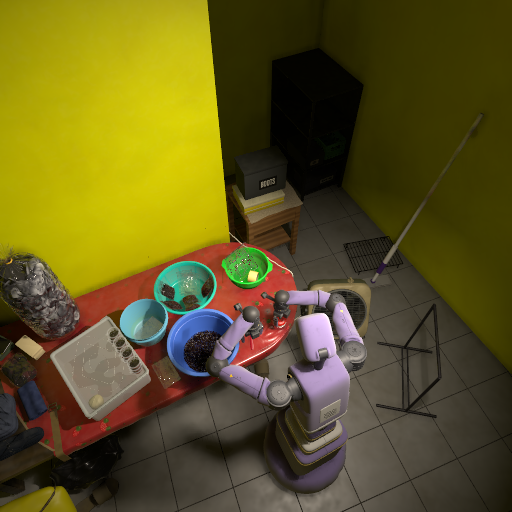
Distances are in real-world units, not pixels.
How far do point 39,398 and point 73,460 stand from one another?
0.57 m

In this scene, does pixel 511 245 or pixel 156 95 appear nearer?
pixel 156 95

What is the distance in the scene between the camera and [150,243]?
1988 mm

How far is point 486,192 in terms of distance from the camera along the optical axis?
7.097 ft

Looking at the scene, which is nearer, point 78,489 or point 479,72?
point 479,72

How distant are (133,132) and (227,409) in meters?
1.64

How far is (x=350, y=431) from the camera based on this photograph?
2306 mm

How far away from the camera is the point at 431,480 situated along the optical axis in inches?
84.96

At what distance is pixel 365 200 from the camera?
322.8 centimetres

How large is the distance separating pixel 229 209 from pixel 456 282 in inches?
62.14

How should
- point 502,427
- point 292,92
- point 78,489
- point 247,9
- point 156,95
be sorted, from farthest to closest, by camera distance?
point 292,92 > point 247,9 > point 502,427 > point 78,489 > point 156,95

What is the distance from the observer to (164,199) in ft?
5.97

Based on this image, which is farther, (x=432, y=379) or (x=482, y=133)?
(x=432, y=379)

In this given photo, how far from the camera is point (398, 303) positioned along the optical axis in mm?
2795

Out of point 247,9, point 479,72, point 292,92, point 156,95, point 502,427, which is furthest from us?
point 292,92

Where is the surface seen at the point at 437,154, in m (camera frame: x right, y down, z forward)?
(1.061, -0.593, 2.373)

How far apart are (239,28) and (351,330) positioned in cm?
212.2

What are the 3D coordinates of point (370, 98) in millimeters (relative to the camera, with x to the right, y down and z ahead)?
(767, -1055, 2720)

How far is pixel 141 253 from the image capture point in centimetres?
201.1

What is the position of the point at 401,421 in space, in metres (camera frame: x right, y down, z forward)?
(0.837, 0.953, 2.336)

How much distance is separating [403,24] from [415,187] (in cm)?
95.3

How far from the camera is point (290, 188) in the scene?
267.7 cm

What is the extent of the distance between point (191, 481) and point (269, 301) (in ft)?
3.53
